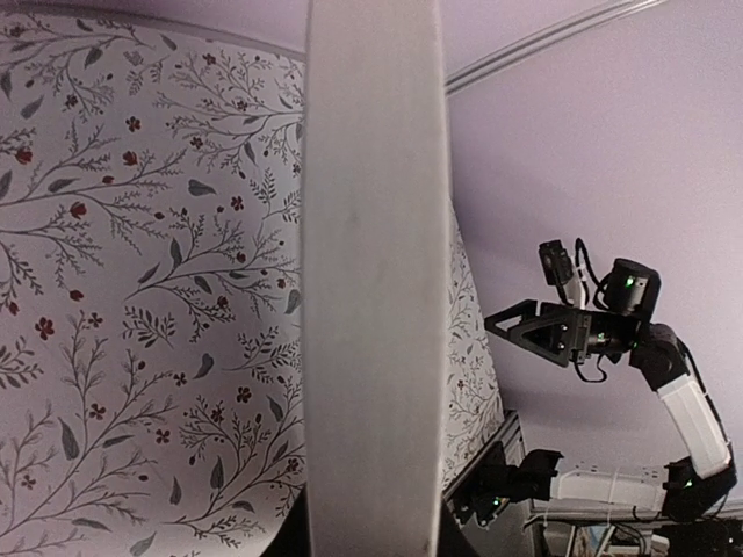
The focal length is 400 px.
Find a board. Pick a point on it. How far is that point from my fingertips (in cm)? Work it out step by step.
Where the fingertips would meet: at (369, 473), depth ≈ 9.4 cm
Board: at (375, 188), depth ≈ 6.5 cm
Ahead = object depth - fingertip depth = 6.5 - 9.4 = -2.9 cm
Right of the fingertips ≈ 0.1 cm
Down from the fingertips ≈ -6.6 cm
Total distance = √(ahead² + right² + down²) = √((-2.9)² + 0.1² + (-6.6)²) = 7.2 cm
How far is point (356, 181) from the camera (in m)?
0.065
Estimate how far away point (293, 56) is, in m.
0.524
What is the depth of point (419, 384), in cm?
6.4
